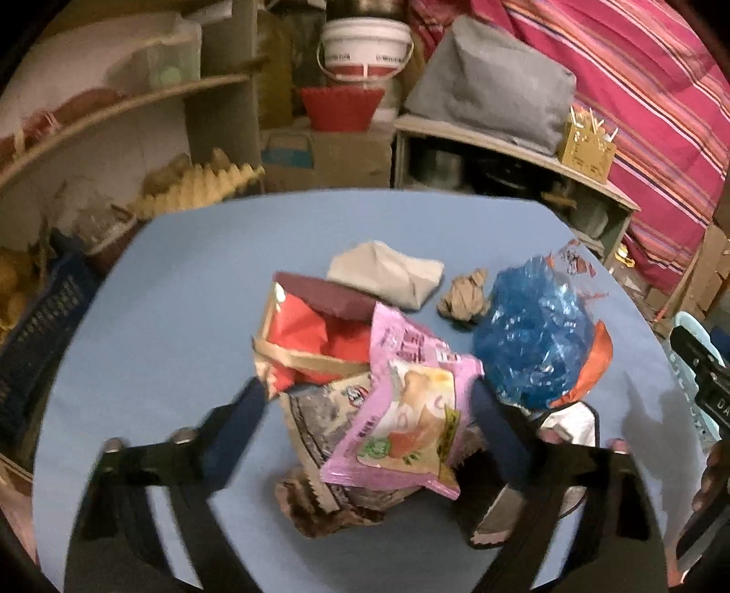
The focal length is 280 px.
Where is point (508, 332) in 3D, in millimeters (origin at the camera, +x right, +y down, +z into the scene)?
(86, 19, 153)

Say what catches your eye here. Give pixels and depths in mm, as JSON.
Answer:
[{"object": "pink wrapper", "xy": [406, 411], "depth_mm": 112}]

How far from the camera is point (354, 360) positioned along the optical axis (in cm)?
17.2

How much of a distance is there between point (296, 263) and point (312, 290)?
0.388ft

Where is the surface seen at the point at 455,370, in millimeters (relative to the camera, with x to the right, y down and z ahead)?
(41, 32, 122)

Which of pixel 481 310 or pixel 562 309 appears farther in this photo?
pixel 481 310

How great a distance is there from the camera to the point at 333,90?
0.542 metres

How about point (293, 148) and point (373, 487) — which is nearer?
point (373, 487)

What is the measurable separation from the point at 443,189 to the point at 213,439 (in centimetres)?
87.1

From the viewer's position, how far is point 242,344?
8.18 inches

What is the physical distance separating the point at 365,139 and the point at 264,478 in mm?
641

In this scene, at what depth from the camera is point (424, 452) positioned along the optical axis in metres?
0.100

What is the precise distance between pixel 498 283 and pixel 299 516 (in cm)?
18.6

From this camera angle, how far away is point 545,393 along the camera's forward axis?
0.413ft

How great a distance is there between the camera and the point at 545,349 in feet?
0.422

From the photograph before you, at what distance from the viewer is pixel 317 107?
58.2cm

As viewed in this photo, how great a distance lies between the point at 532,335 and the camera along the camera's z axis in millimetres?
136

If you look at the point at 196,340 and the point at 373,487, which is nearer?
the point at 373,487
